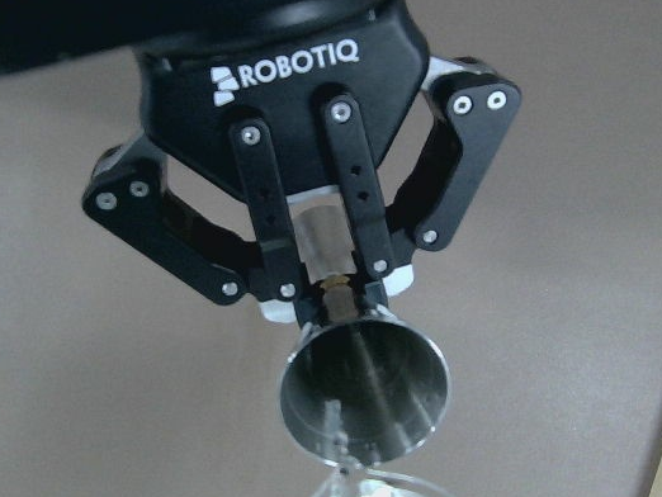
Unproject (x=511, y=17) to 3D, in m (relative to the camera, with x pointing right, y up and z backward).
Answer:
(0.104, 0.134, -0.339)

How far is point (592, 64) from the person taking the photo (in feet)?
1.136

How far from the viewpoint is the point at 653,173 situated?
0.359 m

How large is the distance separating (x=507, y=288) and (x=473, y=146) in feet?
0.714

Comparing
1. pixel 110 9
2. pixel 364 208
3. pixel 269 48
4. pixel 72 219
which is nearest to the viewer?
pixel 110 9

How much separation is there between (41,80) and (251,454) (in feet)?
0.850

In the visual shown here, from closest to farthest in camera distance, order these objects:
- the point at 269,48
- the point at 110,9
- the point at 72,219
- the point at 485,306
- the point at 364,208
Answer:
the point at 110,9 → the point at 269,48 → the point at 364,208 → the point at 72,219 → the point at 485,306

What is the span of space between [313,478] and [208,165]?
0.282 meters

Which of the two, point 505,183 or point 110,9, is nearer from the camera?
point 110,9

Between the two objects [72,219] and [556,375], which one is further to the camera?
[556,375]

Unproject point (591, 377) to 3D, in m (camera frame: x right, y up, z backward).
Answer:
(0.168, -0.083, -0.380)

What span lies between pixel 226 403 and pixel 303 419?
0.739 feet

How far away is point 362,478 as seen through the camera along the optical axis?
22.2 centimetres

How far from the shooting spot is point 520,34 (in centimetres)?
34.1

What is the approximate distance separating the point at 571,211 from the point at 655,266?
6.6 cm

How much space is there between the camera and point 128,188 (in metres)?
0.160

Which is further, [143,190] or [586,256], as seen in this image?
[586,256]

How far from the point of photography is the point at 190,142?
15.7cm

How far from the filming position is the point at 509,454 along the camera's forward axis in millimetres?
387

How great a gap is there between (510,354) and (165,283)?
221 mm

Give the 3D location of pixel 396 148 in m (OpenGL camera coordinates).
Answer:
(0.039, 0.059, -0.349)

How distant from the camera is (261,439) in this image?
1.235ft

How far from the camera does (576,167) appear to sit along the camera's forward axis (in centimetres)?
35.6
